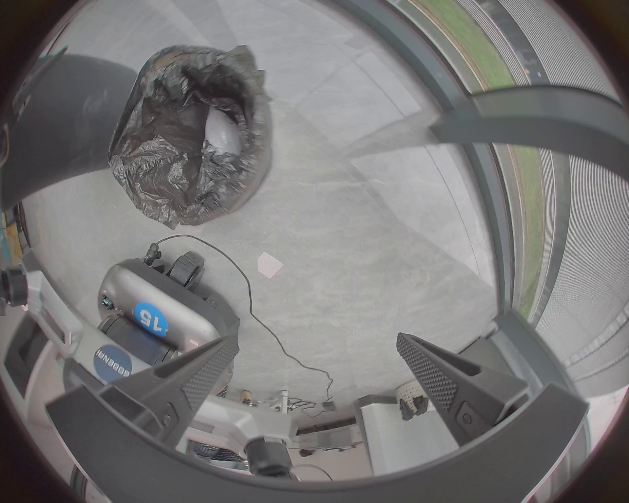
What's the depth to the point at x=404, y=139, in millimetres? 366mm
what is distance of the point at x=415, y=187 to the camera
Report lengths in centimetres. 43.1cm
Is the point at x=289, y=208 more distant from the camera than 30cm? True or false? true
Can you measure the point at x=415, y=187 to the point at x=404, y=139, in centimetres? 14.2cm
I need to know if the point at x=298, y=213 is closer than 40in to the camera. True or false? true
